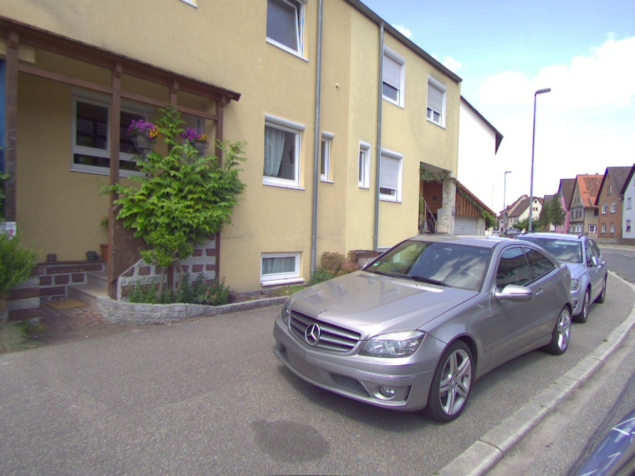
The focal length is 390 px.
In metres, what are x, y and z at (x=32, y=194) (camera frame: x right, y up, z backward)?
(-4.47, 0.66, -6.07)

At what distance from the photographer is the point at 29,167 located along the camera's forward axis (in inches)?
237

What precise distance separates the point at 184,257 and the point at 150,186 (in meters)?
1.13

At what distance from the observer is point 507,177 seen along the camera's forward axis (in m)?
45.9

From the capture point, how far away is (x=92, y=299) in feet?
18.6

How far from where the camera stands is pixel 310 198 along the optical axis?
884 cm

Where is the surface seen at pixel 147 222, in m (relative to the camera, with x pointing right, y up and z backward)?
(-2.51, 0.22, -5.74)

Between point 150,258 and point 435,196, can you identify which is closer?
point 150,258

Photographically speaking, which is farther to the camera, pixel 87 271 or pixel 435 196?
pixel 435 196

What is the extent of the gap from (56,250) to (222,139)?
3239 millimetres

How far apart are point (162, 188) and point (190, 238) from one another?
89cm

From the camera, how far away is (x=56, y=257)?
20.7 feet

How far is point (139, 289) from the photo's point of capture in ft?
18.2

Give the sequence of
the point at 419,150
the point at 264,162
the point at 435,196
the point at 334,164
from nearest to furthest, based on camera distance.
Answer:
the point at 264,162, the point at 334,164, the point at 419,150, the point at 435,196

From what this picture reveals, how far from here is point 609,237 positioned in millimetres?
57359

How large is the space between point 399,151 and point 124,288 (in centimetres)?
863

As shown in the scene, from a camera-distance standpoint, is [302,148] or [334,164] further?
[334,164]

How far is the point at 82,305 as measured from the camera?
18.7ft

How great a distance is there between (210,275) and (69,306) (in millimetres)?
2086

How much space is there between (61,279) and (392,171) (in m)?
8.66

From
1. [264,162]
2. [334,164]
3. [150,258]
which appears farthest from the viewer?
[334,164]

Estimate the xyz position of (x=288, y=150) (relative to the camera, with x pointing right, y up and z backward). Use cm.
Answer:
(-69, 201, -932)

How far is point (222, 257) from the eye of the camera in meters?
7.12
